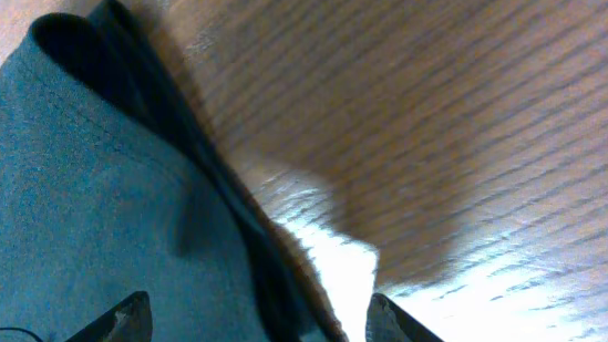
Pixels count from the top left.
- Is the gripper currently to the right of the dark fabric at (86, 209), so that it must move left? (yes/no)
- yes
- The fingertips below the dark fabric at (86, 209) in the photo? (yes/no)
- Yes.
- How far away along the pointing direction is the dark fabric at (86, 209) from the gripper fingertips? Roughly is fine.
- 4cm or so.
